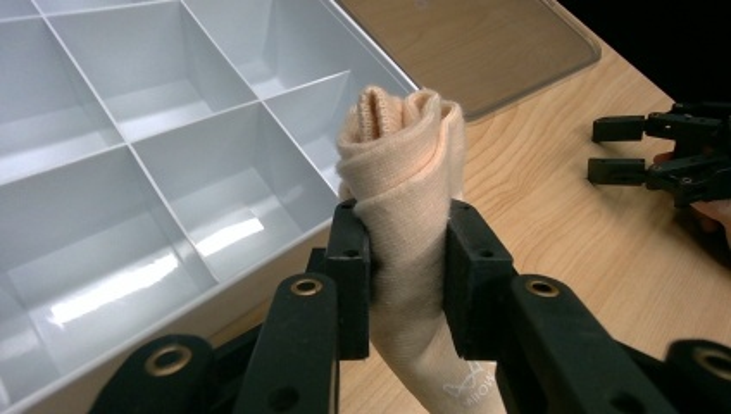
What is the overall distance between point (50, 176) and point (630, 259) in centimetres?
36.3

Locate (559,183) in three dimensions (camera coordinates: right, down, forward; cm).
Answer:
(16.2, -2.0, 31.2)

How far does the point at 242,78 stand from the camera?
18.4cm

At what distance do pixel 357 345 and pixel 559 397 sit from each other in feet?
0.132

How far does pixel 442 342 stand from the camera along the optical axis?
9.4cm

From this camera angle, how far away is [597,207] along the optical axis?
311 millimetres

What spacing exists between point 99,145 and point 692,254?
0.447 meters

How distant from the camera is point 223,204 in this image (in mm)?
207

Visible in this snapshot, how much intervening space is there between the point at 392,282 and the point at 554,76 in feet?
1.301

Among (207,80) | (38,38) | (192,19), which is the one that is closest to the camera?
(38,38)

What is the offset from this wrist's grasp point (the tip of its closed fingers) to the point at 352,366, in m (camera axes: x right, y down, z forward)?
(-0.016, 0.073, 0.075)

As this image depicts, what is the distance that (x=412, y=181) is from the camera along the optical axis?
0.266ft

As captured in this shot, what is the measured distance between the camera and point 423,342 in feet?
0.301

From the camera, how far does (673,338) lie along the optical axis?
0.870 ft

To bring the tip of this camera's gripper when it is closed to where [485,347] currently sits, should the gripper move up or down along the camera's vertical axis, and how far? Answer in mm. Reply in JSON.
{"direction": "down", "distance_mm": 22}

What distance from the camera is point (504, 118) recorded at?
1.094 feet

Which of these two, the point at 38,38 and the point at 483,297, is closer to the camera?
the point at 483,297

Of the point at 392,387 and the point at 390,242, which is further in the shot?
the point at 392,387

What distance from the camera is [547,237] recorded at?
0.276 m

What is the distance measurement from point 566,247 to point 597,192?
80mm

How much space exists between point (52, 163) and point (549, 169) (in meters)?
0.340

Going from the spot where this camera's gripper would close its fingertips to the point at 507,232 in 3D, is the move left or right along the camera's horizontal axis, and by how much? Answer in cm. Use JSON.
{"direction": "right", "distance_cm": 9.2}

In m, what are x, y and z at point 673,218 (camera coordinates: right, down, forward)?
(0.279, 0.010, 0.337)

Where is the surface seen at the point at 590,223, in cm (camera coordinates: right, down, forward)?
(18.0, 1.3, 29.8)

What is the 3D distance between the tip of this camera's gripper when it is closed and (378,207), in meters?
0.033

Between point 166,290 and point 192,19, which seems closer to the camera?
point 166,290

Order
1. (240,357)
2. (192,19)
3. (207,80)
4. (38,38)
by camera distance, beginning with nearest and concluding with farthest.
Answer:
(240,357) < (38,38) < (192,19) < (207,80)
